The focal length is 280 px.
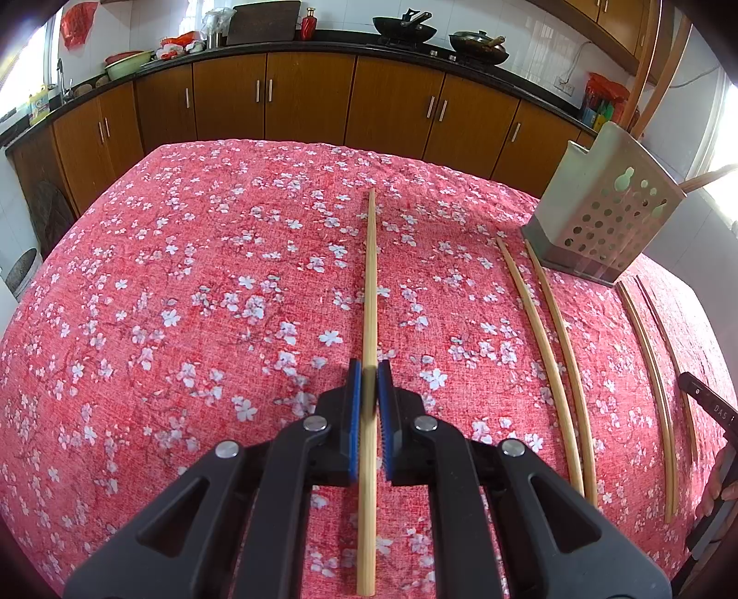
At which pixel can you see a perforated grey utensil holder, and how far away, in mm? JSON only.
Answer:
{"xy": [599, 216], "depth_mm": 167}

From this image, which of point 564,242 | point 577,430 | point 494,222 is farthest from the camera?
point 494,222

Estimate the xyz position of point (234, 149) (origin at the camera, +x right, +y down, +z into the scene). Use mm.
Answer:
(-149, -168, 258)

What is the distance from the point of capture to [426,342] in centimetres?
14.7

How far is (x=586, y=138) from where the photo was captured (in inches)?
38.55

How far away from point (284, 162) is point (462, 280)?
7.95 inches

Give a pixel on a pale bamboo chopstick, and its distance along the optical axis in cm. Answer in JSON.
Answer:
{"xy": [370, 286], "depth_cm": 16.0}

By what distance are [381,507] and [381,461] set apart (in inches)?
0.83

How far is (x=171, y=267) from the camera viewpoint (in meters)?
0.149

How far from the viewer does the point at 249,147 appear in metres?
0.263

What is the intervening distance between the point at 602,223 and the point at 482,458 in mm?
224

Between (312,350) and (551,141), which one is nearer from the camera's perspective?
(312,350)

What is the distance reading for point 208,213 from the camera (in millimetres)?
185

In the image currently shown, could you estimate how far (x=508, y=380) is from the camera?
0.139m

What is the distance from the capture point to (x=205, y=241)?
0.546 ft

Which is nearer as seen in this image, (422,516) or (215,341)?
(422,516)

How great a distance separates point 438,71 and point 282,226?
46.94 inches

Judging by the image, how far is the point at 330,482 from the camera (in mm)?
65

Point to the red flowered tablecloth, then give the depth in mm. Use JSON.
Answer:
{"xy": [184, 300], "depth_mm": 136}

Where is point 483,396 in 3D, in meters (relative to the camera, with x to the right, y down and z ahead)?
(0.060, 0.049, 0.132)
